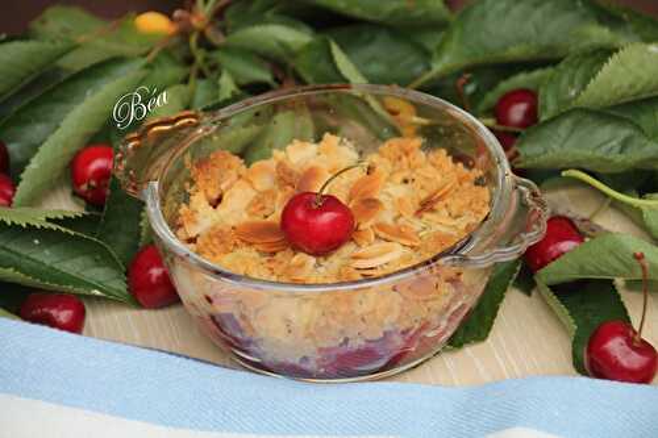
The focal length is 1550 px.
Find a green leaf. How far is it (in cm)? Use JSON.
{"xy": [71, 138], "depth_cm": 57.4}
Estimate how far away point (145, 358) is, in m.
0.492
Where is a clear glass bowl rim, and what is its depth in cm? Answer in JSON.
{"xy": [358, 284], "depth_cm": 45.6}
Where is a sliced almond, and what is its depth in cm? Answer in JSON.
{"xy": [375, 255], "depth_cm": 49.4}
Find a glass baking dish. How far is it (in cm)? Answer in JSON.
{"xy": [329, 309], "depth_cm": 46.3}
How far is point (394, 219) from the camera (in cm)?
51.3
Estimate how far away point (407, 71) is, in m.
0.620
